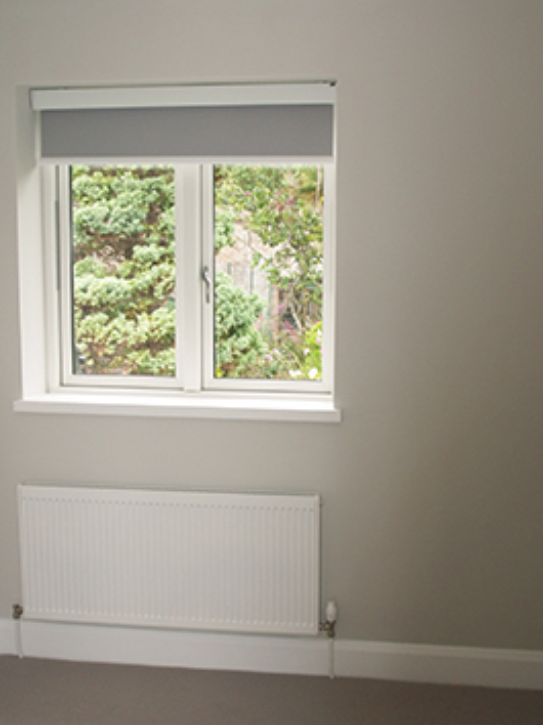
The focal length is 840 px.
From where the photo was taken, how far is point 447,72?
300 centimetres

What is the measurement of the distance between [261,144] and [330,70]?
15.0 inches

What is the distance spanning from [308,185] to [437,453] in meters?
1.19

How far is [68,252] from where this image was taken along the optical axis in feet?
11.8

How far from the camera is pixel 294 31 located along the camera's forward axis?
122 inches

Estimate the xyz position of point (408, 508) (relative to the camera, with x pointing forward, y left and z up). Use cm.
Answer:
(318, -53, -56)

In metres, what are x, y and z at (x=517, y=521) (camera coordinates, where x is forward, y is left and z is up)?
(3.10, -0.93, -0.60)

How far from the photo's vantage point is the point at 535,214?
298cm

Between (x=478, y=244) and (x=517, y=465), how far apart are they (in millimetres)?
834

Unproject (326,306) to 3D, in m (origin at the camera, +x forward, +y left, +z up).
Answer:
(3.40, -0.23, 0.23)

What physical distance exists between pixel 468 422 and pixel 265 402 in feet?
2.67

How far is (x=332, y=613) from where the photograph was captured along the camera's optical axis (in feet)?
10.6

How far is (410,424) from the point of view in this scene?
315 centimetres

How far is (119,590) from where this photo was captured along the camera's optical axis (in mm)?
3383

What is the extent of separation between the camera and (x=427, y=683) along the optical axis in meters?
3.22

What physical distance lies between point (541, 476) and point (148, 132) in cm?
200

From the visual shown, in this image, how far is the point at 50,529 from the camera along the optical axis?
342 centimetres

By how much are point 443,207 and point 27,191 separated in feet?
5.42
